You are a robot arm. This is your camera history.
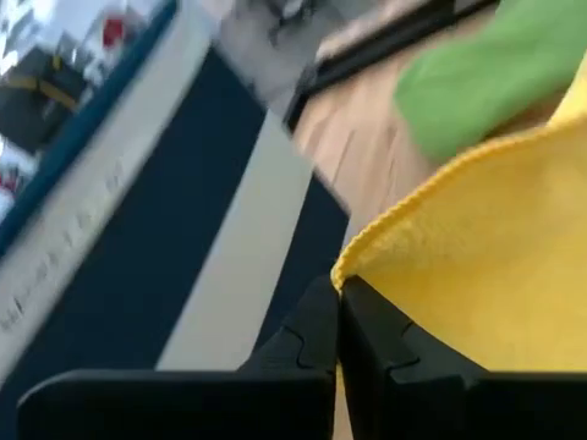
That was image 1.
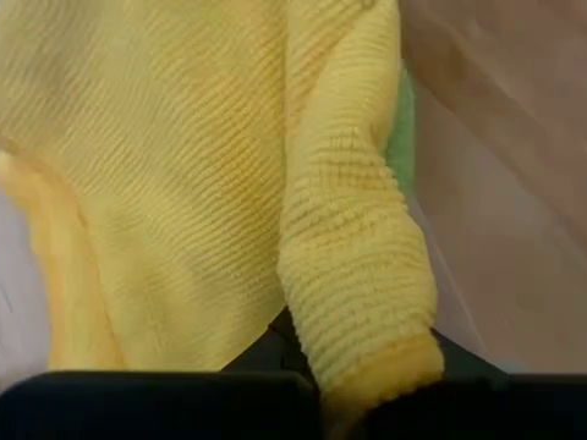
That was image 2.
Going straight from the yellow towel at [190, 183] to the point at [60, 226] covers 6.4 cm.
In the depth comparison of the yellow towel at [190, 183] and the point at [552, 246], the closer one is the point at [552, 246].
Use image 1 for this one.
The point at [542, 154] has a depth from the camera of 13.3 cm.
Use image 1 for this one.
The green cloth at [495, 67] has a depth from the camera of 34.1 cm.
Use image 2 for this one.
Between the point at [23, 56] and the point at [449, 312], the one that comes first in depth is the point at [449, 312].
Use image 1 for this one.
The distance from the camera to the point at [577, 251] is 13.4 cm.
